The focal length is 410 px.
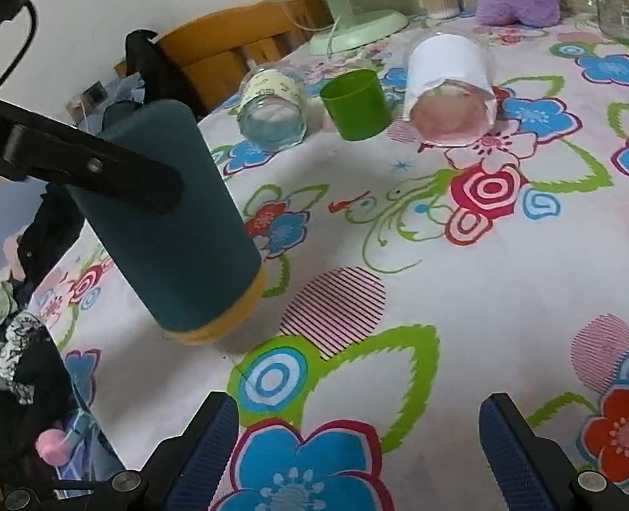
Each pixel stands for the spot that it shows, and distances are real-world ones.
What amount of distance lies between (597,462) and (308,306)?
16.8 centimetres

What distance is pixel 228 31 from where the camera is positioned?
2.856 feet

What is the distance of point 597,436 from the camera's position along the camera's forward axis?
0.380 feet

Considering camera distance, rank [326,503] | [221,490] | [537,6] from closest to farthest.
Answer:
[326,503] < [221,490] < [537,6]

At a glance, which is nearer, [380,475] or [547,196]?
[380,475]

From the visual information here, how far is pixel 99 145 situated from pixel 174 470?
0.346ft

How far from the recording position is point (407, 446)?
5.89 inches

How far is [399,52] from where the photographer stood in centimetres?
48.4

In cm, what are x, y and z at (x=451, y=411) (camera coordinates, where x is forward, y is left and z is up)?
(15.2, -5.6, -6.4)

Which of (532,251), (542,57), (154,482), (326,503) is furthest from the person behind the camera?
(542,57)

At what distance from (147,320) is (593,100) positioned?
1.309 ft

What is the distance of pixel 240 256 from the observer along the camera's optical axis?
0.579ft

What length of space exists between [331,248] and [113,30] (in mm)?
1421

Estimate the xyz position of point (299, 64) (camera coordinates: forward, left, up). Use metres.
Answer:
(0.609, 0.030, 0.311)

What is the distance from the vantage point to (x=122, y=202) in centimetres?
13.9

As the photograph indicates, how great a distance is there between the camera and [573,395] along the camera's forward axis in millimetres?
132

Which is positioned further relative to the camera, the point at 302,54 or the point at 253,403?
the point at 302,54

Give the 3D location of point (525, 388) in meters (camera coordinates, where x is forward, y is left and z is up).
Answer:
(0.144, -0.086, -0.054)

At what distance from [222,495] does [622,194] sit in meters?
0.27

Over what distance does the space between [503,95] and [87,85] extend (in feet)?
4.99

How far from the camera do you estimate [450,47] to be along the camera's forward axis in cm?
25.9

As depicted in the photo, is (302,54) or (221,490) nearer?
(221,490)

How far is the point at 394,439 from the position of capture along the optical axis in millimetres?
154
